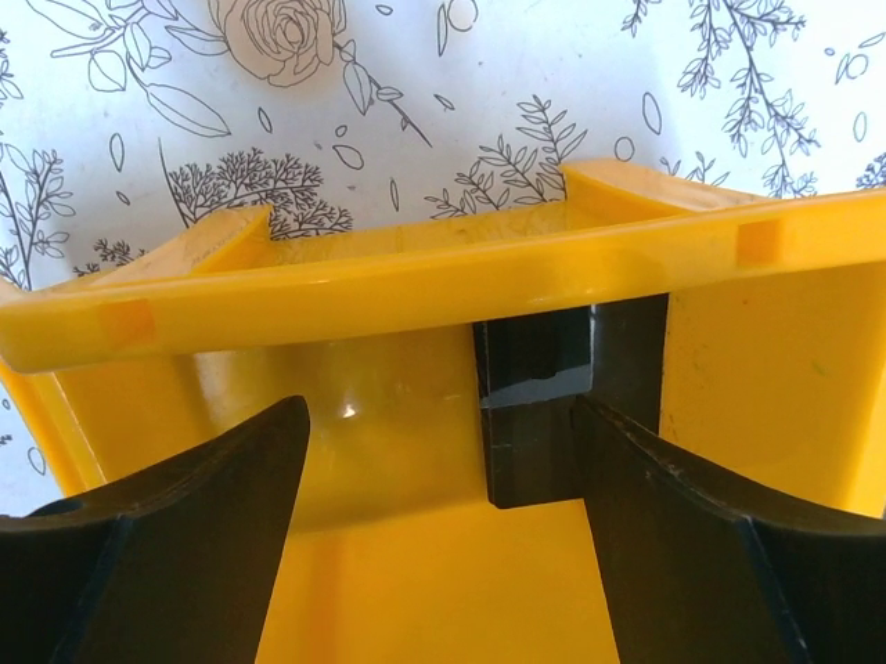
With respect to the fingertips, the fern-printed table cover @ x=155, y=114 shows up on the left side of the frame.
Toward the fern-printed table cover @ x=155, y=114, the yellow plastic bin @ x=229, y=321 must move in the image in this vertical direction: up.
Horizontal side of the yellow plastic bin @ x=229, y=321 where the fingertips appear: right
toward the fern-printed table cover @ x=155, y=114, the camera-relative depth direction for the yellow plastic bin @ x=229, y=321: farther
